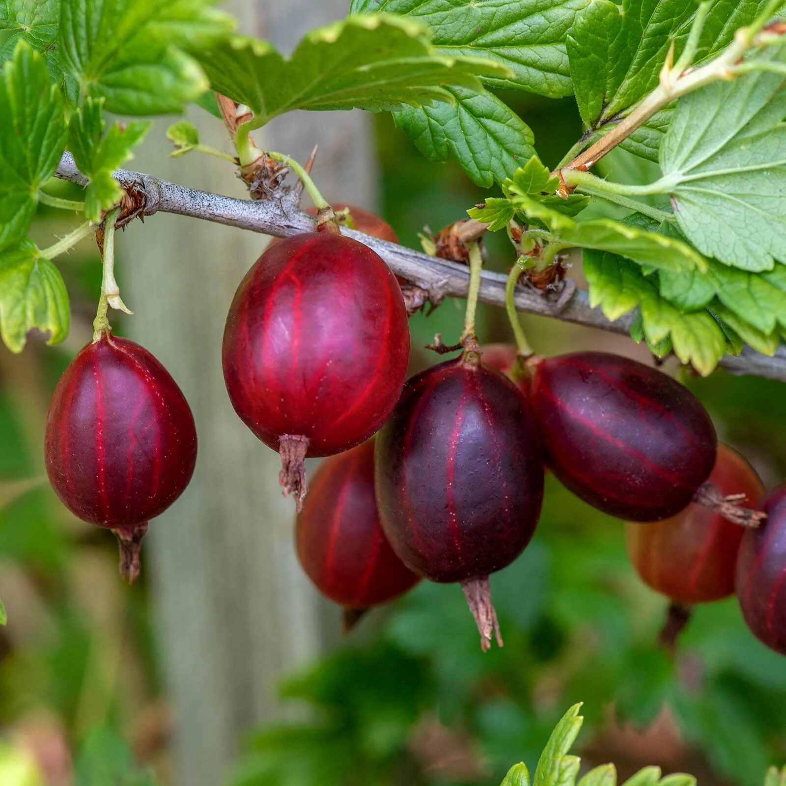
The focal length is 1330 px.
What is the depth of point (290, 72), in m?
0.123
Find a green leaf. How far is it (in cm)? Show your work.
Location: (343, 69)
Edges: (208, 75), (503, 66)
Span in pixels = √((503 - 208)² + (75 - 66)²) = 295 px
Real span ≈ 2.7 cm
Depth = focal length · real span / span in pixels = 1330 · 2.7 / 295 = 12.2 cm
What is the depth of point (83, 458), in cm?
13.2
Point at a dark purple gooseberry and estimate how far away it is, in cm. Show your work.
Location: (460, 477)
Edges: (458, 359), (483, 647)
Span in pixels = √((483 - 458)² + (647 - 359)²) = 289 px
Real span ≈ 3.0 cm
Depth = focal length · real span / span in pixels = 1330 · 3.0 / 289 = 13.8 cm
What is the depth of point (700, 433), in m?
0.146
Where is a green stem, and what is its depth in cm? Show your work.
Location: (107, 278)
Edges: (98, 340), (116, 208)
Span in pixels = √((116 - 98)² + (340 - 208)²) = 133 px
Real span ≈ 1.4 cm
Depth = focal length · real span / span in pixels = 1330 · 1.4 / 133 = 14.0 cm
